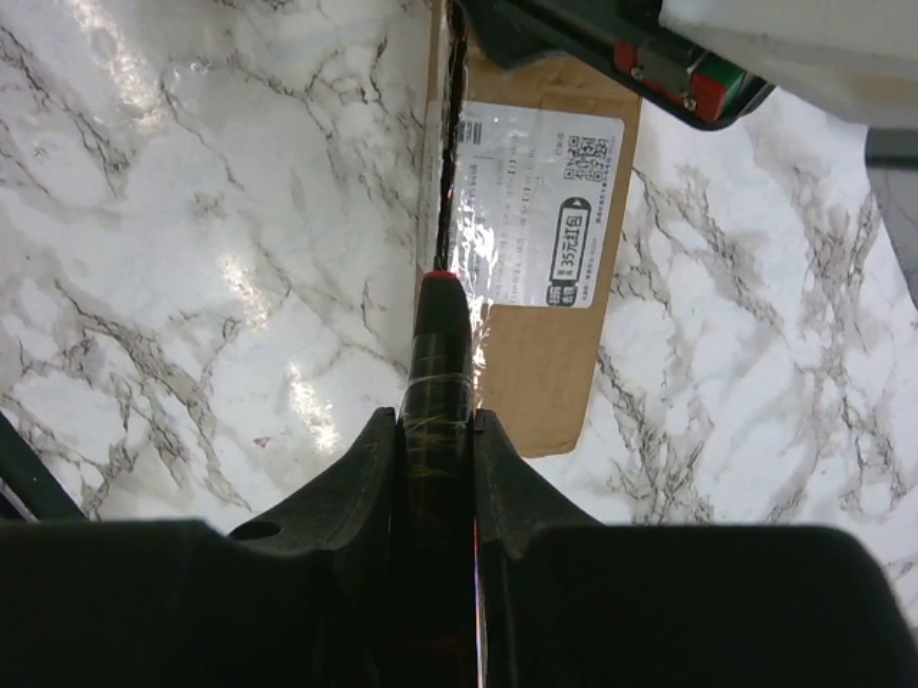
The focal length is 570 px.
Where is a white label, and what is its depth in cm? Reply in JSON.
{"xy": [534, 168], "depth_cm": 21.1}
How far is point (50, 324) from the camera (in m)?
0.27
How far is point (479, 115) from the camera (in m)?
0.20
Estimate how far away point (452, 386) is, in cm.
14.5
